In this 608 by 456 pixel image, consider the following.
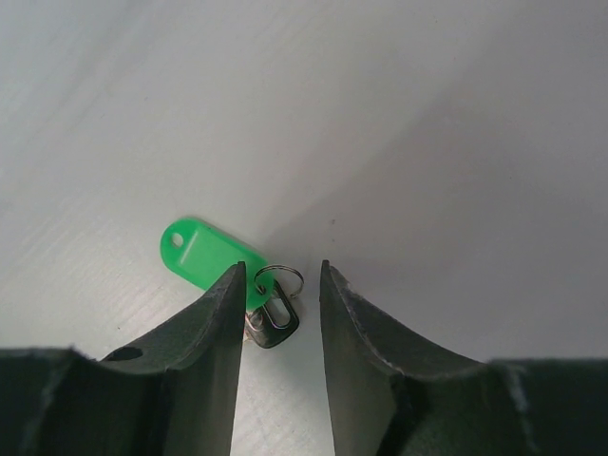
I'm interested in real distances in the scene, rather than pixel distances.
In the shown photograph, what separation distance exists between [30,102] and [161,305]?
0.347 ft

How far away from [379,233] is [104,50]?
0.14 metres

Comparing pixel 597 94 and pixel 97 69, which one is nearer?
pixel 597 94

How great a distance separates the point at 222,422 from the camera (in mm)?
90

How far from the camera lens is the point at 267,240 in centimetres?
15.8

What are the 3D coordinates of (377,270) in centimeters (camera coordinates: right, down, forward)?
(2.7, 1.6, 15.3)

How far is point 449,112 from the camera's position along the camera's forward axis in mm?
151

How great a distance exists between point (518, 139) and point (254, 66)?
10.1cm

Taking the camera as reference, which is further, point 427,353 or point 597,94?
point 597,94

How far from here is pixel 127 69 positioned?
0.17m

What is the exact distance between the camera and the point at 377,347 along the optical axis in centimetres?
7.8

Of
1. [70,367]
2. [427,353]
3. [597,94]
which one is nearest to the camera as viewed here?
[70,367]

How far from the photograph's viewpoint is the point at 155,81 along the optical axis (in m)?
0.17

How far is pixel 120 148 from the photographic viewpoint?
0.545ft

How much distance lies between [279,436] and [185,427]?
0.11 meters

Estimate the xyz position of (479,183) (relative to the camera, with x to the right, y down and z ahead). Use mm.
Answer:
(63, -16, 149)

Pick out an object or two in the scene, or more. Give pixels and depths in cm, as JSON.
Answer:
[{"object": "green-tagged key", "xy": [200, 254], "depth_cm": 15.8}]

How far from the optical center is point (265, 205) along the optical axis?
0.520 ft
